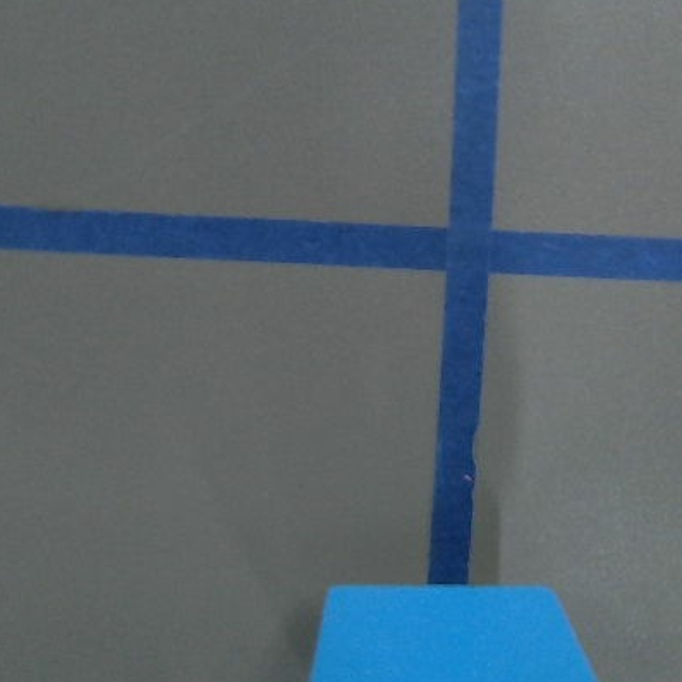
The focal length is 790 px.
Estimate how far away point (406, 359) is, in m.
0.187
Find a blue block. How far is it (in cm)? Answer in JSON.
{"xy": [430, 663], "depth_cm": 13.6}
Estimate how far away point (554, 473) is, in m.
0.190
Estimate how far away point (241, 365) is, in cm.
18.7
